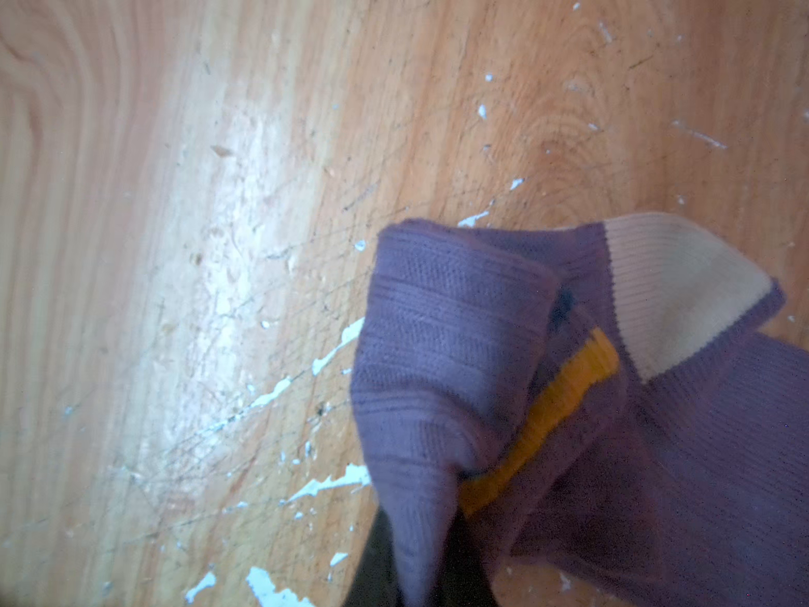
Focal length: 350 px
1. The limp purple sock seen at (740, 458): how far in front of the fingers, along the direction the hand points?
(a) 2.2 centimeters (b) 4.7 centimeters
a
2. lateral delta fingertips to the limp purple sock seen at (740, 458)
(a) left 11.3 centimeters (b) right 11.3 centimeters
b
